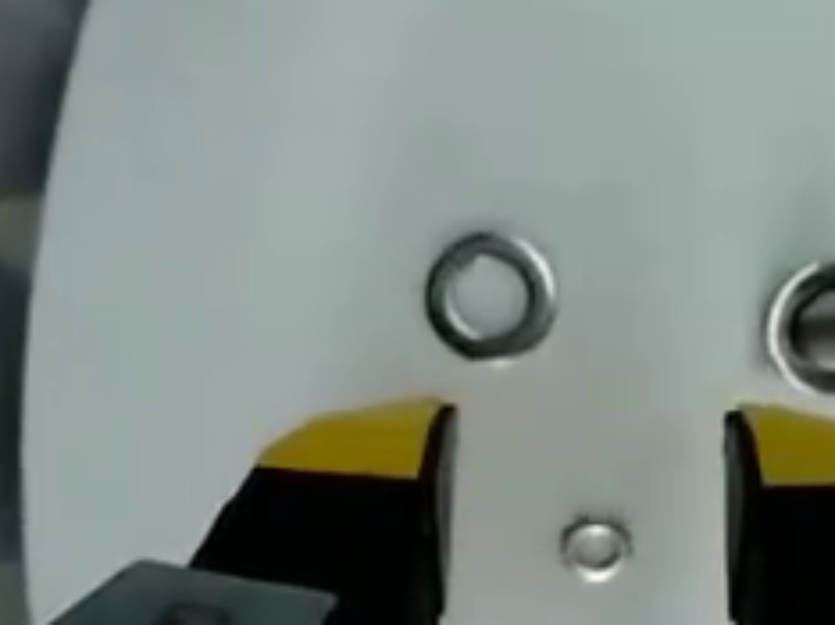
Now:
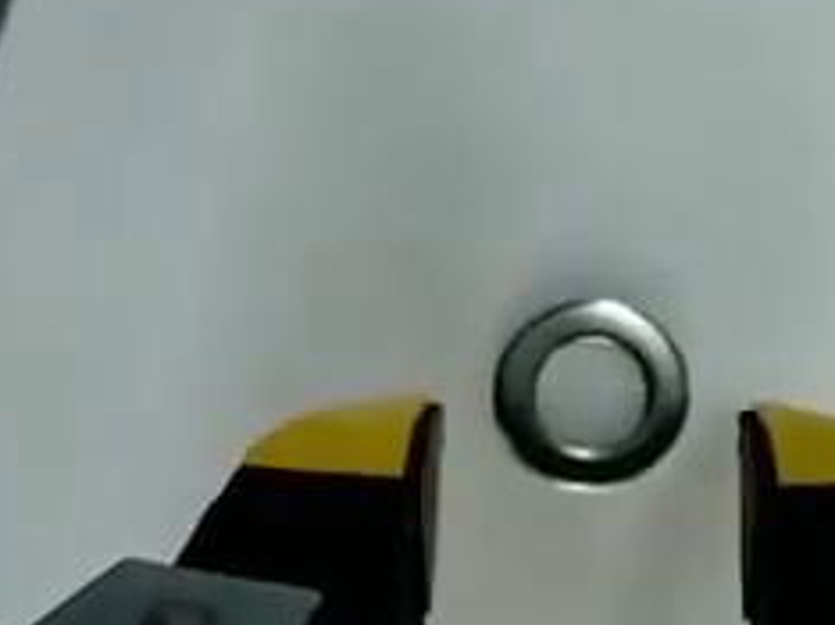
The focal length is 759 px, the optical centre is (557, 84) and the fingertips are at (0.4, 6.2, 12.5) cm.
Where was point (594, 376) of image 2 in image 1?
[489, 282]
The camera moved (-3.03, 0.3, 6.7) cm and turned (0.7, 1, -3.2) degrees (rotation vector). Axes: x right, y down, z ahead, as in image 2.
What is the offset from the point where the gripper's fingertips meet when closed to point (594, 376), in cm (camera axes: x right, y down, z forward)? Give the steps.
In image 1: (489, 282)
Lens distortion: small
Corrected for the turn = (489, 282) rotated by (-0.7, -1, 3.2) degrees = (464, 288)
Parallax in x = 464 − 594 = -130 px
Pixels from centre = 464 − 557 = -93 px
Depth = (focal length × move right − pixels from centre × move ahead) / parallax = (759 × (-3.03) − (-93) × 6.7) / (-130) = (-2299.77 − (-623.1)) / (-130) = -1676.67 / (-130) = 12.9 cm
Right of the camera ≈ 0.7 cm
Down from the camera ≈ 5.2 cm
Offset = (right, down, depth) − fingertips = (0.7, 5.2, 12.9) − (0.4, 6.2, 12.5) = (0.3, -1.0, 0.4) cm
If I closed now, would that point be between the fingertips? yes
